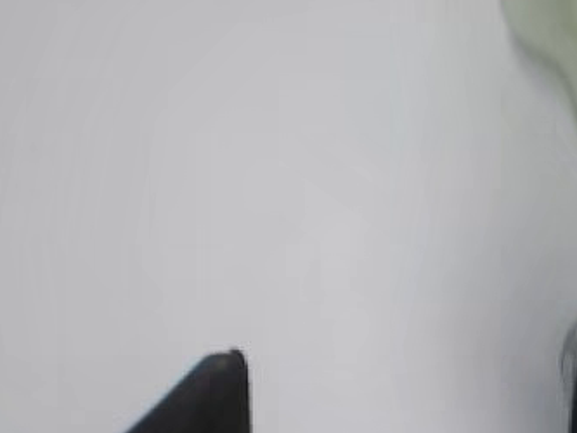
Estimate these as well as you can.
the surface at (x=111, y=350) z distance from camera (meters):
0.445
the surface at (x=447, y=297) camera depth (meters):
0.410
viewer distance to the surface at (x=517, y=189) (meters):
0.410
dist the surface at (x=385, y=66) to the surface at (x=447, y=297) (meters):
0.123
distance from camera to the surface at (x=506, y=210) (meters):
0.410
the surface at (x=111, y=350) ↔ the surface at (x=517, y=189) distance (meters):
0.218
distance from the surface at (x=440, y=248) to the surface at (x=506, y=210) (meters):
0.037
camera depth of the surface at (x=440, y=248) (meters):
0.414
